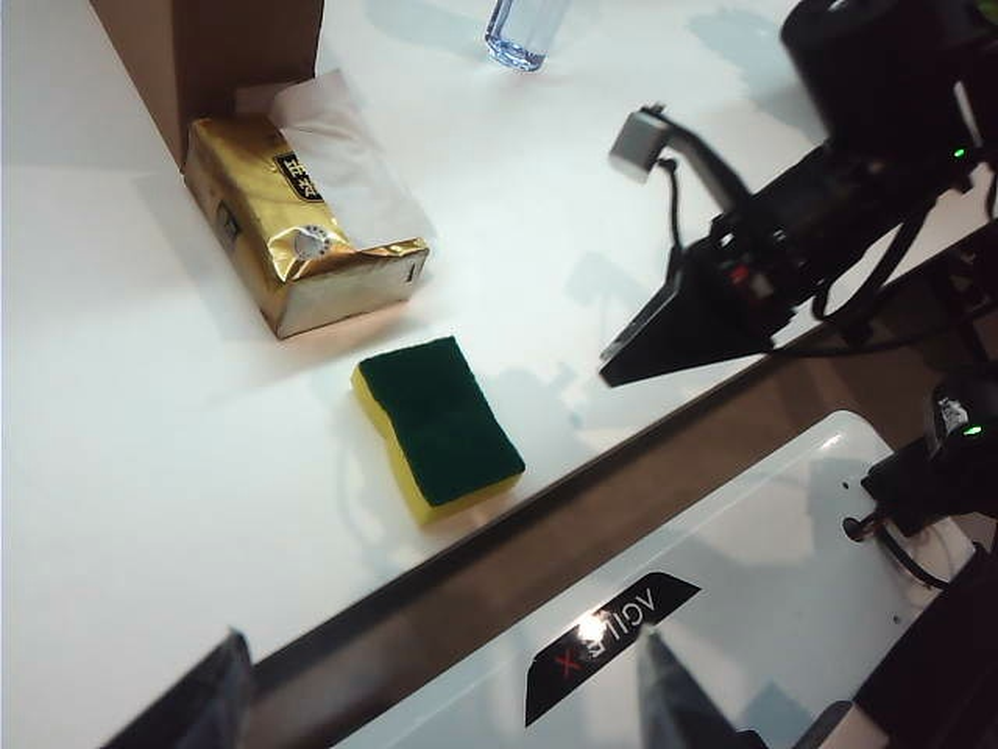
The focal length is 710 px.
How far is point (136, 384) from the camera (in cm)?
40.2
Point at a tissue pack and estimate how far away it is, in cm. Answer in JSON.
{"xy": [303, 272], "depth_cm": 41.3}
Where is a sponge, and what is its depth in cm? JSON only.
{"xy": [452, 453], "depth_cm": 42.0}
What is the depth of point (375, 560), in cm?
40.0
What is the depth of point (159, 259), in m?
0.447
